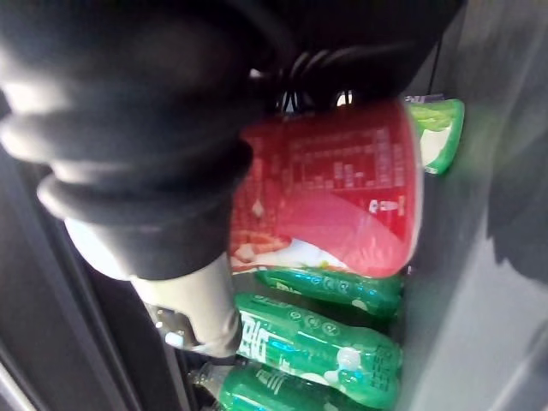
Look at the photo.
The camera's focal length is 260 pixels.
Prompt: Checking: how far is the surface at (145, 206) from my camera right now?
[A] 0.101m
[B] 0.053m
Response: B

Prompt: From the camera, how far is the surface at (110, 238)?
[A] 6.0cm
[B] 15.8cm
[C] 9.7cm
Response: A

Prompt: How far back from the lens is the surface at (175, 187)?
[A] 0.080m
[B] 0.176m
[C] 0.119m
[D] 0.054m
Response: D

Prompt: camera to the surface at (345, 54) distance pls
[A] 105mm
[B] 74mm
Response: B

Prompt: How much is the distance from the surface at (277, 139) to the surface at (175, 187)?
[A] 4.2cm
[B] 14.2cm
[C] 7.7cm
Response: A

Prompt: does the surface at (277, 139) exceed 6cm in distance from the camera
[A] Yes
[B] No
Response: A

